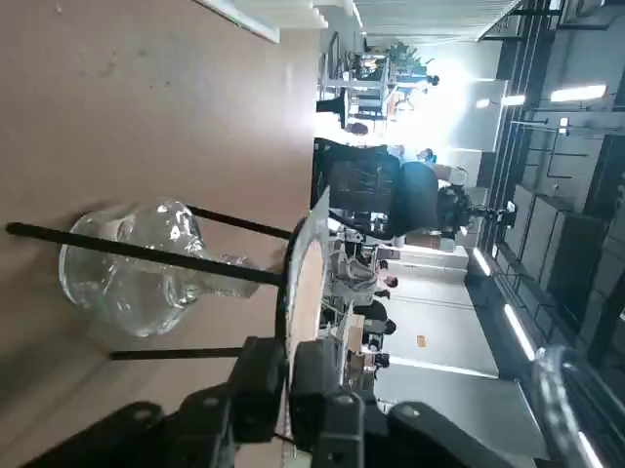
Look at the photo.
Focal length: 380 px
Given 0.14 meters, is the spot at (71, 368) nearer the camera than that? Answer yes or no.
No
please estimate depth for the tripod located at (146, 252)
0.17 meters
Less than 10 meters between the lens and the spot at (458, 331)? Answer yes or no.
Yes
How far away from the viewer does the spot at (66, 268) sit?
0.20 meters
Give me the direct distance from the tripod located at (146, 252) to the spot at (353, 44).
6.71 meters
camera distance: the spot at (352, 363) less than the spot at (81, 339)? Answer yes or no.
No
